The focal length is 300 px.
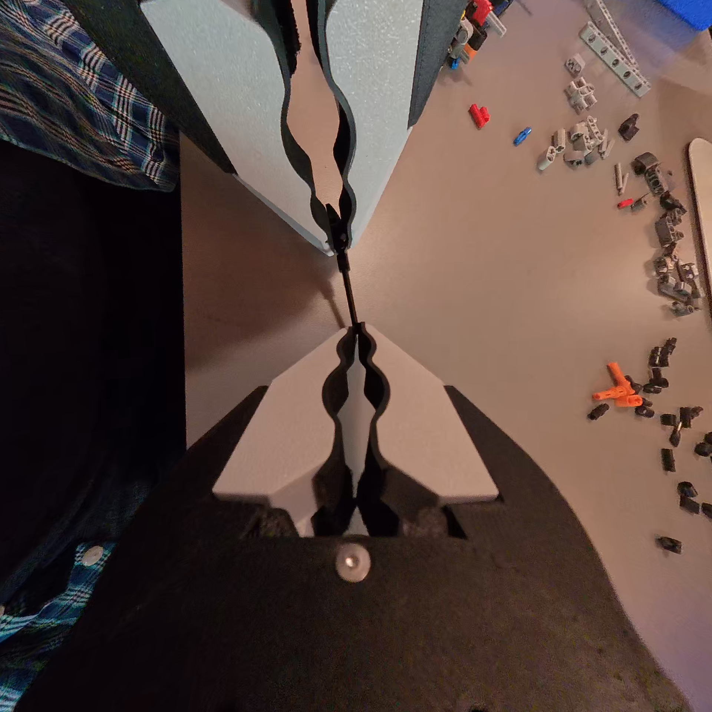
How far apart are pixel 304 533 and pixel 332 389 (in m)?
0.077

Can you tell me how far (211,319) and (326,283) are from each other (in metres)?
0.059

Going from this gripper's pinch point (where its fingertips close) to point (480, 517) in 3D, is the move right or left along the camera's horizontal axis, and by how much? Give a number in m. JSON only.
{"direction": "right", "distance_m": 0.024}

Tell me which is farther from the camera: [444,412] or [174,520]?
[444,412]

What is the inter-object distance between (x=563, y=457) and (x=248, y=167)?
228 millimetres

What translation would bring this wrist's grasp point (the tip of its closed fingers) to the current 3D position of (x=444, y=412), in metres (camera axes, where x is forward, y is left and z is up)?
(-0.068, -0.024, -0.031)

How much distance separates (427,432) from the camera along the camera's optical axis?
78 mm

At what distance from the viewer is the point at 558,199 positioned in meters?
0.228

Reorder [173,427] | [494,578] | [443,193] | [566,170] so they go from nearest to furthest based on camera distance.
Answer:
[494,578] → [173,427] → [443,193] → [566,170]

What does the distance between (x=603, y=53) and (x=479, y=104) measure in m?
0.180

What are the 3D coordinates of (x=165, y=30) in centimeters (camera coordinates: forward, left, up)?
(6.8, 4.3, 7.3)

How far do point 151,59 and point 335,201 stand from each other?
0.104 metres

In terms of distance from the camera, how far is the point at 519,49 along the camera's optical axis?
0.791 feet

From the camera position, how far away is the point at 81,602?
0.181m

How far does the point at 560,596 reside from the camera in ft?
0.161

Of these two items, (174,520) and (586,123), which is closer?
(174,520)

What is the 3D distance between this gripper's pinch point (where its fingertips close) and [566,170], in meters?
0.229

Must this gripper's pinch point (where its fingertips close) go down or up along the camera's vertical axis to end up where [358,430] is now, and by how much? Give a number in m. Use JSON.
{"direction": "down", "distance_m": 0.052}

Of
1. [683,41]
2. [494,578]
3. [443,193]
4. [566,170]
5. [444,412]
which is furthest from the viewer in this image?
[683,41]

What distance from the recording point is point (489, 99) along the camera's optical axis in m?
0.220

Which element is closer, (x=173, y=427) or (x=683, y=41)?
(x=173, y=427)

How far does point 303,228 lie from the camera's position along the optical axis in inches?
4.94

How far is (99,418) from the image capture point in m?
0.122

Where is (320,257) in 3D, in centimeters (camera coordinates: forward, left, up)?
(15.9, 1.9, 5.2)

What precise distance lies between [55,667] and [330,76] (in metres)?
0.131

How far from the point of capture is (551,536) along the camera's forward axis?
5.7 centimetres

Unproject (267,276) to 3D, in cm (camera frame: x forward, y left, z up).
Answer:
(14.8, 4.4, 3.9)
